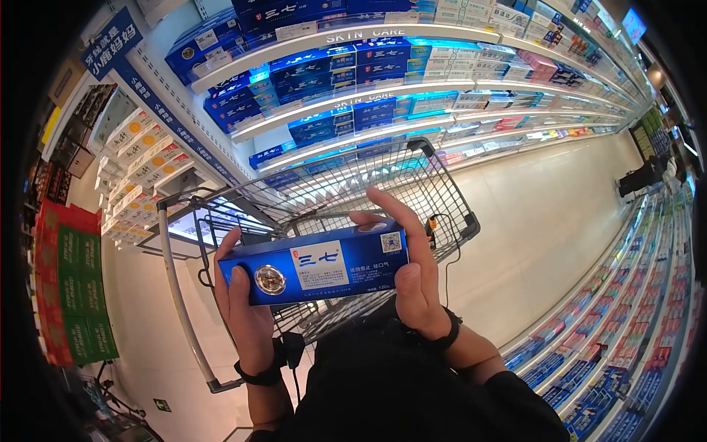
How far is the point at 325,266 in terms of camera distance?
0.191m

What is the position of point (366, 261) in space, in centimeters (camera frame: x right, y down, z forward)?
(0.2, 2.8, 19.3)

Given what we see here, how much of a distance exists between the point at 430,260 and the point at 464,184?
5.138 feet

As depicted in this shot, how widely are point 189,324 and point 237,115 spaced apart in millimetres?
570

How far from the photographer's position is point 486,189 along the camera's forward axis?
1.485 m

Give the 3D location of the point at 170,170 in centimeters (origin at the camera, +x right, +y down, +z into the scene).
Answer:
(-56.2, -16.9, 45.8)

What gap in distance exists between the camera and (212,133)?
0.474 meters

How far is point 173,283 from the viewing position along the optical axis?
377 millimetres

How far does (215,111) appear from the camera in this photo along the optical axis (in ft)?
1.523

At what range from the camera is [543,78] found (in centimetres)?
64.4

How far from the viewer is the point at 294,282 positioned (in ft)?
0.648

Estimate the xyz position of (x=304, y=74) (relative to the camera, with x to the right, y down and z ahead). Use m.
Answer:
(-0.157, -0.405, 0.481)

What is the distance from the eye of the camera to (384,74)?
0.562 metres

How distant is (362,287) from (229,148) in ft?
2.117

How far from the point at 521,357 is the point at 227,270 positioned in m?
1.557

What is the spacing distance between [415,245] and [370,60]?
566mm

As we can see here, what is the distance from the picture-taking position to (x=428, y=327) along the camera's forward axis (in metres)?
0.218

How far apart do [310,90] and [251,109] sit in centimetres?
17.7
